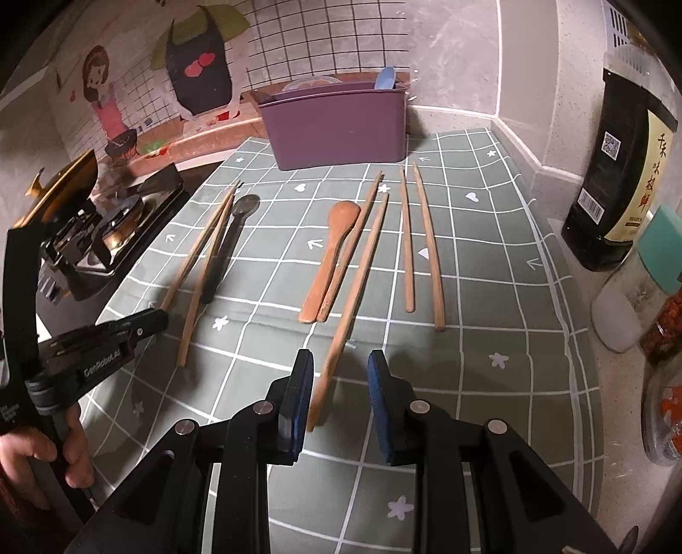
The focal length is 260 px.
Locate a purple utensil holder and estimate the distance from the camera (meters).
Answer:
[335, 124], 0.280 meters

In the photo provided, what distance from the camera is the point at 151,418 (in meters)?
0.142

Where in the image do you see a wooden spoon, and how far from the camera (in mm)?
(330, 258), 213 mm

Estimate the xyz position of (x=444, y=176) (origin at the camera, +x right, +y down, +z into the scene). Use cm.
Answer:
(12.9, -14.0, 28.4)

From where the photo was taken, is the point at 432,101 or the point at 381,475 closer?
the point at 381,475

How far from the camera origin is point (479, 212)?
0.233m

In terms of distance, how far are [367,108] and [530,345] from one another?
0.974 ft

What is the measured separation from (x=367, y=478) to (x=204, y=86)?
63.4cm

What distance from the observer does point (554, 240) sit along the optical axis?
0.175 m

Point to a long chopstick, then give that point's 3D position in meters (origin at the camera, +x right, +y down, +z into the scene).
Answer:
[354,294], at (0.010, 0.004, 0.190)

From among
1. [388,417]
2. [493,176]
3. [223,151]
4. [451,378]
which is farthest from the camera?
[223,151]

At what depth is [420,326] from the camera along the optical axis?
0.167 metres

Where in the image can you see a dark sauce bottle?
(622, 179)

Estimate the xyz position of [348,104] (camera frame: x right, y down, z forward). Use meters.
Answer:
(0.010, -0.221, 0.256)

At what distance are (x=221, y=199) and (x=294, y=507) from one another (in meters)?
0.352

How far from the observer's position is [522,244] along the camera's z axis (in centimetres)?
19.7

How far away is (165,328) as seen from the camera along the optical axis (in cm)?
18.9

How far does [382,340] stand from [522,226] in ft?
0.599

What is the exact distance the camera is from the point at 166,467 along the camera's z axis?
47 mm

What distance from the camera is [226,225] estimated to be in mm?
274

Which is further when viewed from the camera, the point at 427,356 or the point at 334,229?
the point at 334,229
